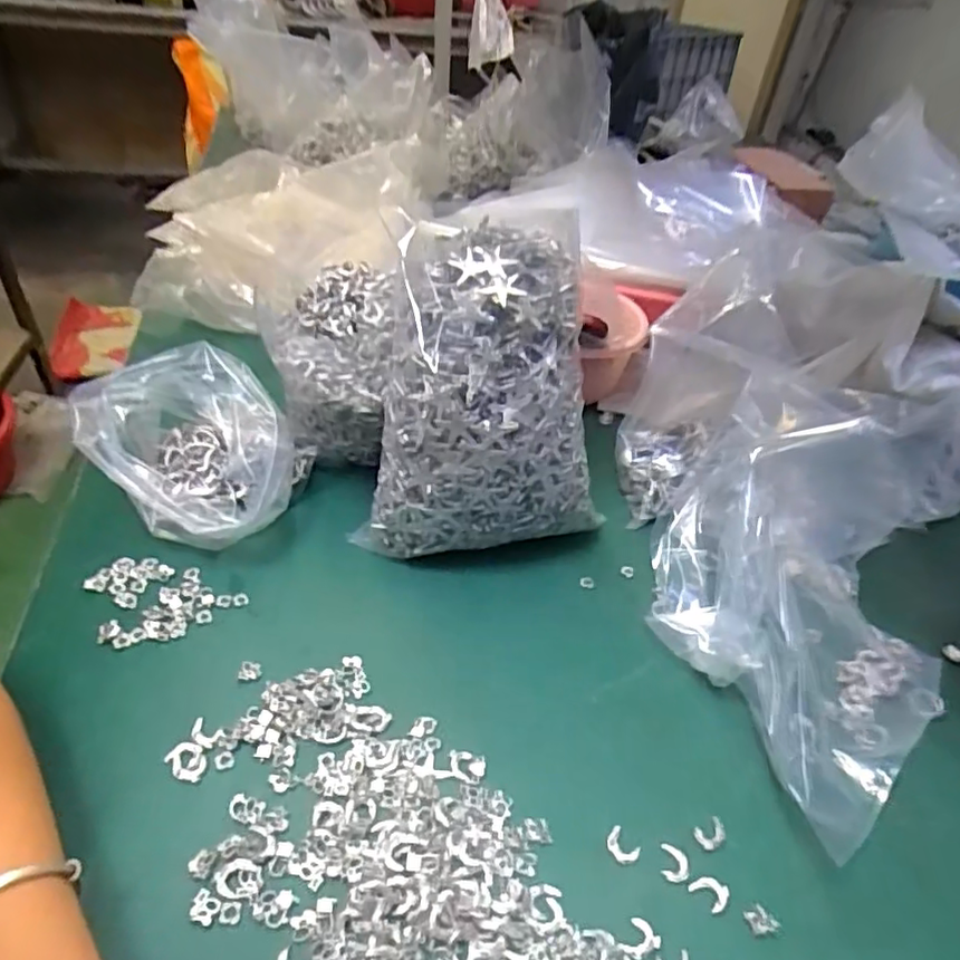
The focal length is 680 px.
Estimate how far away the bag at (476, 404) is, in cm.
49.4
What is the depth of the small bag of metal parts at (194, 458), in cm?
51.4
